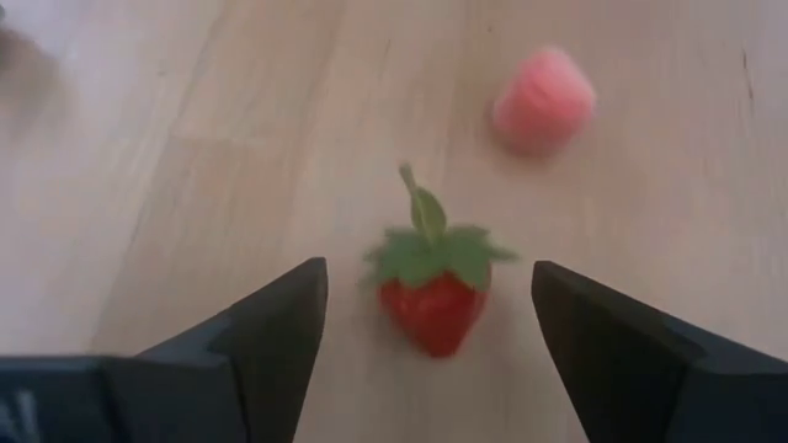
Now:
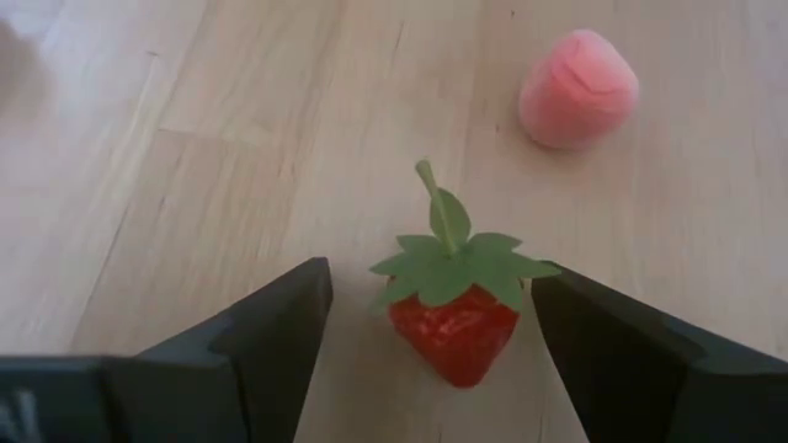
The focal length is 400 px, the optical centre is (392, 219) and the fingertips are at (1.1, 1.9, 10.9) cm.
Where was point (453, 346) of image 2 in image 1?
[431, 320]
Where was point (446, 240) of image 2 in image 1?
[424, 232]
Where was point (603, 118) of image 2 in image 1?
[565, 127]
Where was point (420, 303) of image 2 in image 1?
[402, 286]
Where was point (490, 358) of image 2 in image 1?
[463, 332]
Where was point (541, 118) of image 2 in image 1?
[511, 126]
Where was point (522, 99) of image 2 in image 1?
[495, 109]
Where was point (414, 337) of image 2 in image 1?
[396, 315]
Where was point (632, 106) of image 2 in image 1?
[589, 116]
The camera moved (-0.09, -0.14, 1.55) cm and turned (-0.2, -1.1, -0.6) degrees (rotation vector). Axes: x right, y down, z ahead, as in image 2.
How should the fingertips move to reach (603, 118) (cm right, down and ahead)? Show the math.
In image 1: (565, 127)
Lens distortion: small
With the camera's turn undone = (565, 127) rotated by (0.2, 1.1, 0.6) degrees = (575, 127)
Disparity in x = 575 − 603 = -28 px
Pixels from centre = 575 − 392 = 183 px
Depth = (focal length × move right − pixels from centre × move ahead) / disparity = (400 × (-0.09) − 183 × 1.55) / (-28) = (-36 − 283.65) / (-28) = -319.65 / (-28) = 11.4 cm
Right of the camera = (x − centre x) × depth / focal length = (603 − 392) × 11.4 / 400 = 6.0 cm
Down from the camera = (y − centre y) × depth / focal length = (118 − 219) × 11.4 / 400 = -2.9 cm
From the fingertips = (right, down, depth) − fingertips = (6.0, -2.9, 11.4) − (1.1, 1.9, 10.9) = (4.9, -4.8, 0.5) cm
Between the fingers? no
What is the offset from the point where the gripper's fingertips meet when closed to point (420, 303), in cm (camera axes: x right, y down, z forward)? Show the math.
In image 1: (402, 286)
Lens distortion: small
With the camera's turn undone = (402, 286) rotated by (0.2, 1.1, 0.6) degrees = (409, 285)
Disparity in y = 285 − 303 = -18 px
Pixels from centre = 285 − 219 = 66 px
Depth = (focal length × move down − pixels from centre × move ahead) / disparity = (400 × (-0.14) − 66 × 1.55) / (-18) = (-56 − 102.3) / (-18) = -158.3 / (-18) = 8.8 cm
Right of the camera = (x − centre x) × depth / focal length = (420 − 392) × 8.8 / 400 = 0.6 cm
Down from the camera = (y − centre y) × depth / focal length = (303 − 219) × 8.8 / 400 = 1.8 cm
From the fingertips = (right, down, depth) − fingertips = (0.6, 1.8, 8.8) − (1.1, 1.9, 10.9) = (-0.5, -0.1, -2.1) cm
Between the fingers? yes
